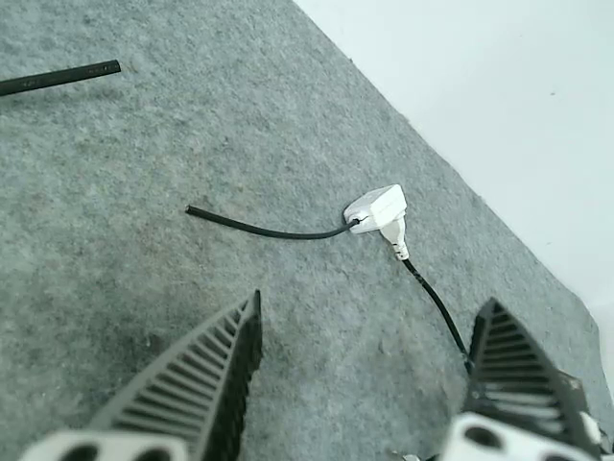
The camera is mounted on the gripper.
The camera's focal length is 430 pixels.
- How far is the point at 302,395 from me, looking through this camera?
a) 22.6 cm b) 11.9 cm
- a) 22.6 cm
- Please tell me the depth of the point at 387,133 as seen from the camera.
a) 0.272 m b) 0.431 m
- b) 0.431 m
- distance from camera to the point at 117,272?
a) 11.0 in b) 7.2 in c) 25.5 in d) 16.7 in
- b) 7.2 in
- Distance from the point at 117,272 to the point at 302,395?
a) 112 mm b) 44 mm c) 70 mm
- a) 112 mm
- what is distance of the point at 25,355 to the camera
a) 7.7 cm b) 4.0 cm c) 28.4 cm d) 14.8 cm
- d) 14.8 cm
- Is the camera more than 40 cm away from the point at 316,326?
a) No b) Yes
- a) No
